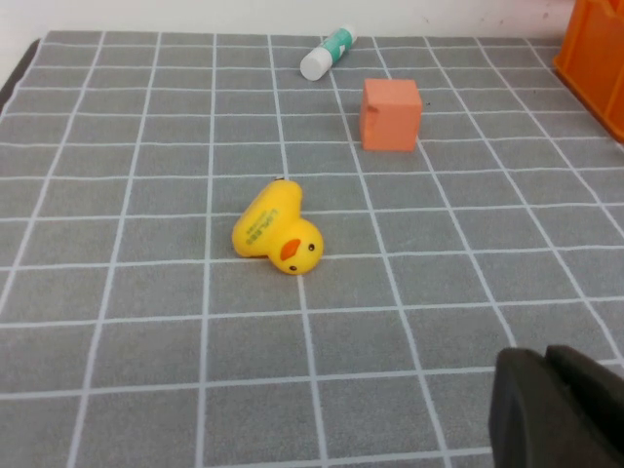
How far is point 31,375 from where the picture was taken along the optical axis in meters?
0.26

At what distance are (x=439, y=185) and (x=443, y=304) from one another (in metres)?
0.11

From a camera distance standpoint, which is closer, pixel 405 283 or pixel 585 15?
pixel 405 283

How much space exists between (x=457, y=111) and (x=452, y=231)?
15.1cm

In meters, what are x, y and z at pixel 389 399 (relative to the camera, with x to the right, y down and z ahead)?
(0.035, 0.069, 0.260)

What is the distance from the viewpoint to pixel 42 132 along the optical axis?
41.2cm

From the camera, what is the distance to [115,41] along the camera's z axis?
0.53 meters

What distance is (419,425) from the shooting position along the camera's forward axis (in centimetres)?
25.1

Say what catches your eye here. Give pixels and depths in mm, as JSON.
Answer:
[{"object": "yellow duck", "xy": [277, 234], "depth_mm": 298}]

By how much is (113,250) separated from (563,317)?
24.0 centimetres

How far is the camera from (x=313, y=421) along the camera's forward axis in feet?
0.82

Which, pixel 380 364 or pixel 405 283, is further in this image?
pixel 405 283

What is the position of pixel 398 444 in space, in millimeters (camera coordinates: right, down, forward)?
(37, 83, 244)

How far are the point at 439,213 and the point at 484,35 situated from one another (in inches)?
11.83

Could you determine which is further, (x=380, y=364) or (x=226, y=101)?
(x=226, y=101)

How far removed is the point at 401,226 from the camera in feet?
1.15

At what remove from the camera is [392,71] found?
512mm

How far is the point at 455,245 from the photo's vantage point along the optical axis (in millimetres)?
341
